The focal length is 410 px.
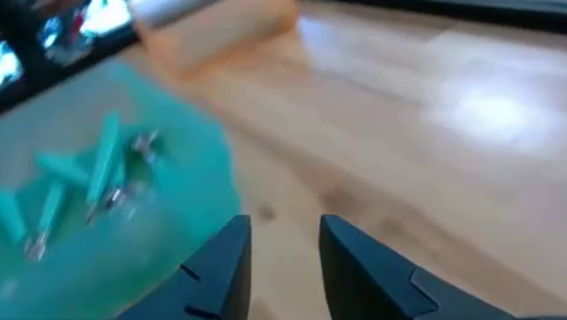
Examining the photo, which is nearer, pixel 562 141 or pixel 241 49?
pixel 562 141

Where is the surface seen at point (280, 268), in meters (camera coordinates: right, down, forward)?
(-0.002, 0.062, 0.235)

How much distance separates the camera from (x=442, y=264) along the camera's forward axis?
21.1 centimetres

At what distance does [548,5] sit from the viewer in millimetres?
356

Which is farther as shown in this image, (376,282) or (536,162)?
(536,162)

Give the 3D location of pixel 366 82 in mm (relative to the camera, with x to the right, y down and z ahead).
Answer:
(73, -68, 371)

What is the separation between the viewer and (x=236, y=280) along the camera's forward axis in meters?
0.07

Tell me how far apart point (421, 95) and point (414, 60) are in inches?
2.43

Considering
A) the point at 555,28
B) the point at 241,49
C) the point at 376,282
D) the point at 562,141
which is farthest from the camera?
the point at 241,49

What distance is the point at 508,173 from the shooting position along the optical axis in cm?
24.7

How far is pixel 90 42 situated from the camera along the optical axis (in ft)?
2.19

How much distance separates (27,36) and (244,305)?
65.6 centimetres

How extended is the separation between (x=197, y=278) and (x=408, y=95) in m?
0.30

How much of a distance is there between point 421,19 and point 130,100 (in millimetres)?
319

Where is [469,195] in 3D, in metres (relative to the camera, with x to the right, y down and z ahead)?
(0.106, 0.020, 0.242)

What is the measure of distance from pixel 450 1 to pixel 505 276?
1.013 feet

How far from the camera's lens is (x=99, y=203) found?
0.31m

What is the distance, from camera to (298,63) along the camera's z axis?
1.450 ft

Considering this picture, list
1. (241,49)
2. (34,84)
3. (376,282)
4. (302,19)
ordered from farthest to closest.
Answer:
(34,84)
(302,19)
(241,49)
(376,282)

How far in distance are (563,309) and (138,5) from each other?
660 mm

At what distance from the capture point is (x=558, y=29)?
1.134 ft

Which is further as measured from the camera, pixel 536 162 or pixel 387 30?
pixel 387 30

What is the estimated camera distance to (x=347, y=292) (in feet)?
0.27
